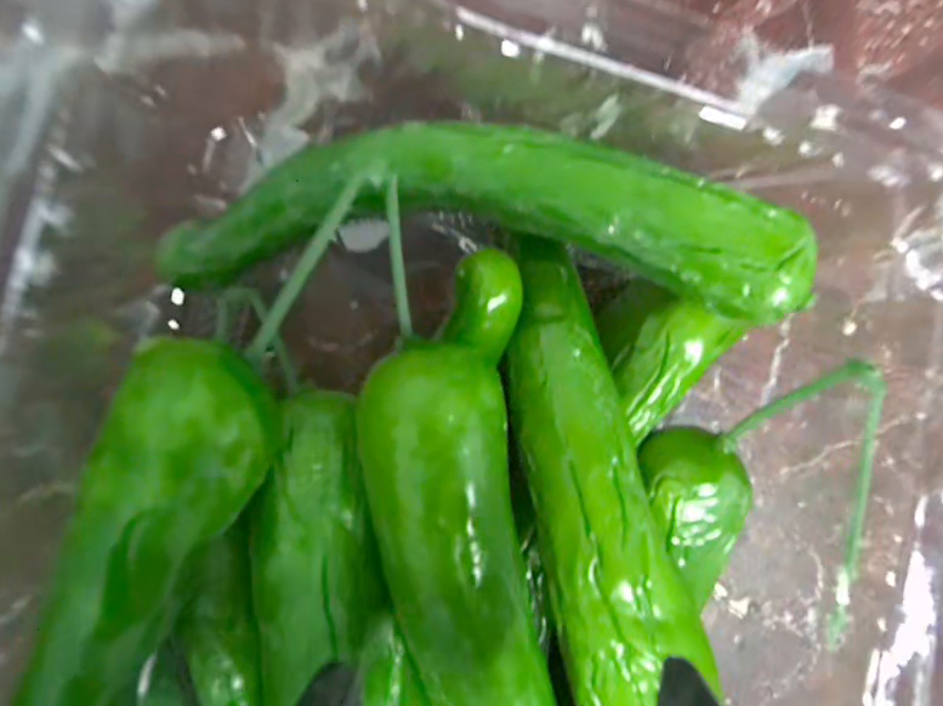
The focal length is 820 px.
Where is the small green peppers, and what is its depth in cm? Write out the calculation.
Position in the image: (437, 504)
Edge pixels: (399, 631), (531, 591)
Size in pixels = sqrt((531 - 399)^2 + (631 - 591)^2) = 138 px
Real size ≈ 1.9 cm
Depth = focal length * real size / size in pixels = 820 * 1.9 / 138 = 11.3 cm
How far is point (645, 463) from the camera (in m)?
0.136
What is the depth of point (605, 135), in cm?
16.0
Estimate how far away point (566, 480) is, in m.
0.120
